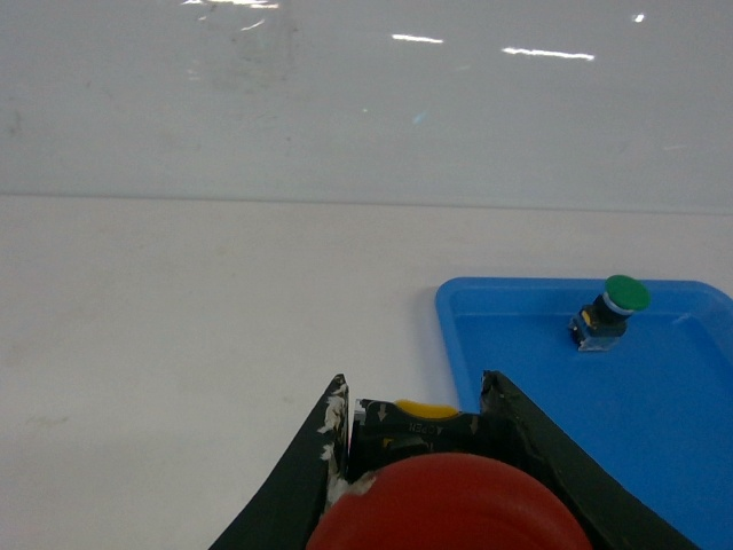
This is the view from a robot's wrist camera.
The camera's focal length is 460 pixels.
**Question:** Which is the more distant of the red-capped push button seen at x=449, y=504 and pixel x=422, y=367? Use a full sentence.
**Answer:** Between the red-capped push button seen at x=449, y=504 and pixel x=422, y=367, the greater distance from the camera belongs to pixel x=422, y=367.

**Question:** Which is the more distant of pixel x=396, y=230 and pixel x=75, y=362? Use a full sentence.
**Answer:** Between pixel x=396, y=230 and pixel x=75, y=362, the greater distance from the camera belongs to pixel x=396, y=230.

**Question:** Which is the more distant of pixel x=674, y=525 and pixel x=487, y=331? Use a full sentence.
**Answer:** Between pixel x=674, y=525 and pixel x=487, y=331, the greater distance from the camera belongs to pixel x=487, y=331.

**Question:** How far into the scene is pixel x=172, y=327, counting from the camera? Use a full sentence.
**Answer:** In camera coordinates, pixel x=172, y=327 has a depth of 40.4 cm.

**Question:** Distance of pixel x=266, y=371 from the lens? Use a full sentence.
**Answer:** From the viewpoint of this photo, pixel x=266, y=371 is 38.7 cm away.

